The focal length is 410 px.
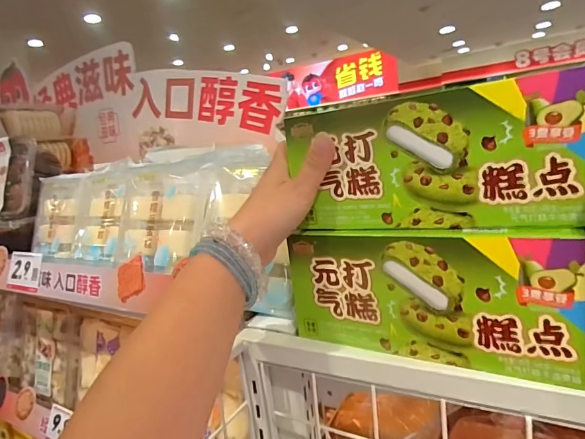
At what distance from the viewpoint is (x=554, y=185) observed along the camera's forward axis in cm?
27.2

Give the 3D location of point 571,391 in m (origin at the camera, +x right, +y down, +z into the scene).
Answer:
(0.165, 0.103, 0.276)

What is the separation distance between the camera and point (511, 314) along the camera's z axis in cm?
28.2

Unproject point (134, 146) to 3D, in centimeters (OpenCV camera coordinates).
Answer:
(-35.4, -16.3, 86.8)

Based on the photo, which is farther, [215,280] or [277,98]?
[277,98]

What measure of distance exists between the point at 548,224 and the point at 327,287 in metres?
0.153

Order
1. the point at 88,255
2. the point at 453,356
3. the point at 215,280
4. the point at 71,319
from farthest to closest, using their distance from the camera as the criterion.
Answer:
the point at 71,319, the point at 88,255, the point at 453,356, the point at 215,280

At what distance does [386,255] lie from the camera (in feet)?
1.024

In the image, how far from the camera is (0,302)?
771mm

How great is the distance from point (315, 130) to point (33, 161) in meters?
0.542

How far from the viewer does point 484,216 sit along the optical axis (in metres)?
0.292

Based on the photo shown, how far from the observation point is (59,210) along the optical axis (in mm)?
593

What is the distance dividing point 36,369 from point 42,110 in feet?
1.857

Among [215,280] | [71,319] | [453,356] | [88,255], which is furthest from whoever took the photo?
[71,319]

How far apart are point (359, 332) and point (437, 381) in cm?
6.2

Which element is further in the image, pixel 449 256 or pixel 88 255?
pixel 88 255

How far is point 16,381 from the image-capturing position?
2.454 ft

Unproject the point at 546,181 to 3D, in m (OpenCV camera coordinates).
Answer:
(0.153, -0.024, 0.273)

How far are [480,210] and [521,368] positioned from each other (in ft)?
0.340

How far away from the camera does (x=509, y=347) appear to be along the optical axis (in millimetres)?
288

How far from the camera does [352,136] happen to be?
316 millimetres

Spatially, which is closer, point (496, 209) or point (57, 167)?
point (496, 209)

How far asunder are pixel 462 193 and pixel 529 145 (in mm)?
46
